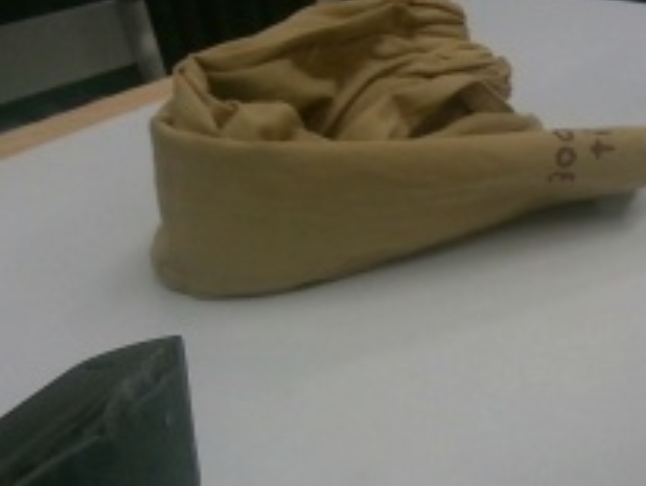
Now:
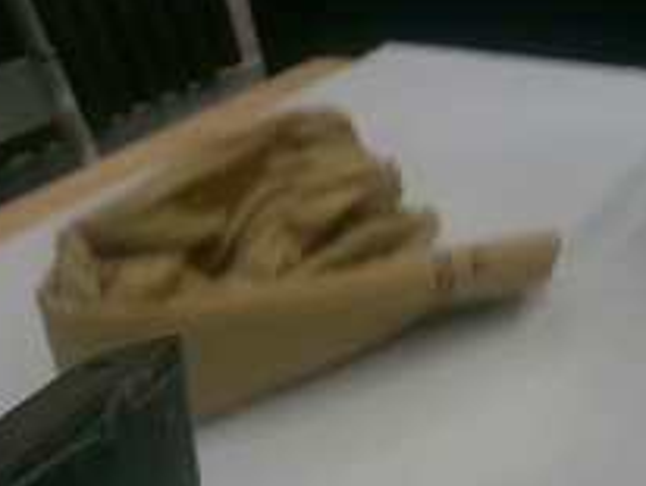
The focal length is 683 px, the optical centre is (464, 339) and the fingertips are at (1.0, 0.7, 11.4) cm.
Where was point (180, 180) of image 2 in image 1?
[298, 35]
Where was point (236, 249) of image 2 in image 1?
[346, 117]
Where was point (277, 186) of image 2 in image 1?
[387, 67]
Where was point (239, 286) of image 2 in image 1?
[353, 142]
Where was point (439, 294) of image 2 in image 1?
[557, 172]
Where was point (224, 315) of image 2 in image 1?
[339, 159]
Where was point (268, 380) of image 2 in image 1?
[370, 248]
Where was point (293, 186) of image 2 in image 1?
[403, 68]
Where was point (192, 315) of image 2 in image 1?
[308, 155]
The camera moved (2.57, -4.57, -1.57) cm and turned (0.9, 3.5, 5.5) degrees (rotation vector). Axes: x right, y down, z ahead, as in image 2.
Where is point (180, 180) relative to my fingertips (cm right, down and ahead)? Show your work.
Same point in image 1: (298, 35)
Lens distortion: small
Corrected for the turn = (298, 35) rotated by (-0.9, -3.5, -5.5) degrees = (226, 62)
Disparity in y = 62 - 180 = -118 px
Pixels from centre = 62 - 339 = -277 px
Depth = (focal length * move down - pixels from centre * move ahead) / disparity = (683 * (-4.57) - (-277) * (-1.57)) / (-118) = (-3121.31 - 434.89) / (-118) = -3556.2 / (-118) = 30.1 cm
Right of the camera = (x - centre x) * depth / focal length = (180 - 464) * 30.1 / 683 = -12.5 cm
Down from the camera = (y - centre y) * depth / focal length = (180 - 339) * 30.1 / 683 = -7.0 cm
Offset = (right, down, depth) - fingertips = (-12.5, -7.0, 30.1) - (1.0, 0.7, 11.4) = (-13.5, -7.7, 18.7) cm
Between the fingers? no
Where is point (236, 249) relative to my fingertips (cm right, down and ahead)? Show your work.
Same point in image 1: (346, 117)
Lens distortion: small
Corrected for the turn = (346, 117) rotated by (-0.9, -3.5, -5.5) degrees = (283, 140)
Disparity in y = 140 - 249 = -109 px
Pixels from centre = 140 - 339 = -199 px
Depth = (focal length * move down - pixels from centre * move ahead) / disparity = (683 * (-4.57) - (-199) * (-1.57)) / (-109) = (-3121.31 - 312.43) / (-109) = -3433.74 / (-109) = 31.5 cm
Right of the camera = (x - centre x) * depth / focal length = (236 - 464) * 31.5 / 683 = -10.5 cm
Down from the camera = (y - centre y) * depth / focal length = (249 - 339) * 31.5 / 683 = -4.2 cm
Offset = (right, down, depth) - fingertips = (-10.5, -4.2, 31.5) - (1.0, 0.7, 11.4) = (-11.5, -4.9, 20.1) cm
Between the fingers? no
